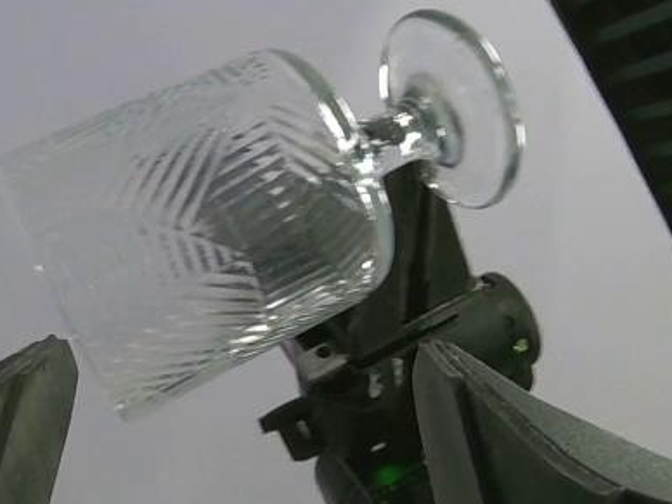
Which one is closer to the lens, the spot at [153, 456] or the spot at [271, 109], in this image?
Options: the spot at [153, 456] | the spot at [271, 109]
the spot at [271, 109]

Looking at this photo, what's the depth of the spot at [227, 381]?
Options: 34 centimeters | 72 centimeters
72 centimeters

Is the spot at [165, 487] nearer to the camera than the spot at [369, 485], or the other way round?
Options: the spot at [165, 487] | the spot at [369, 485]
the spot at [369, 485]

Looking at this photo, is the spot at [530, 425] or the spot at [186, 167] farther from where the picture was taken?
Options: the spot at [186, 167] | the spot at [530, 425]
the spot at [186, 167]

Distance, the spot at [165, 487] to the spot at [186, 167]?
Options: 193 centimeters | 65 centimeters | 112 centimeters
65 centimeters

